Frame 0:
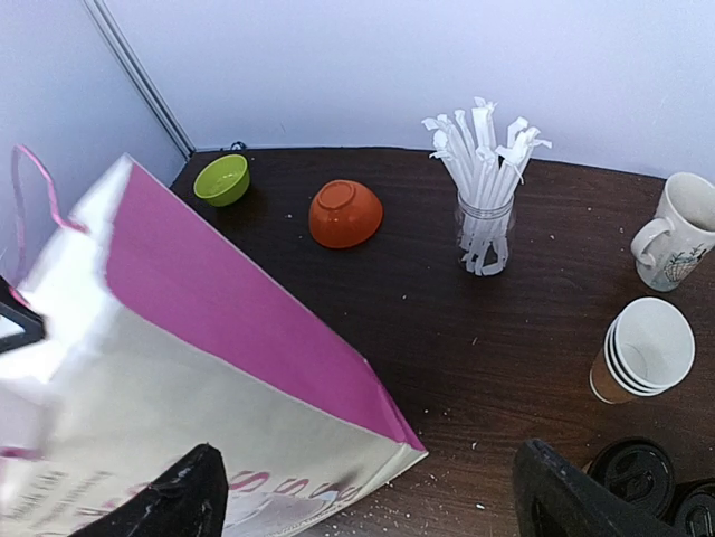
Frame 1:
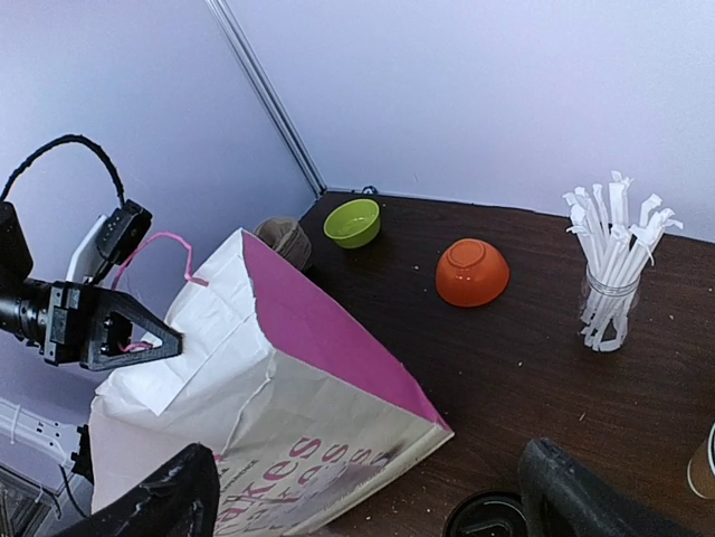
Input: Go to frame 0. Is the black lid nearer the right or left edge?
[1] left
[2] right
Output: 2
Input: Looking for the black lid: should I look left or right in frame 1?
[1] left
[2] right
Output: 2
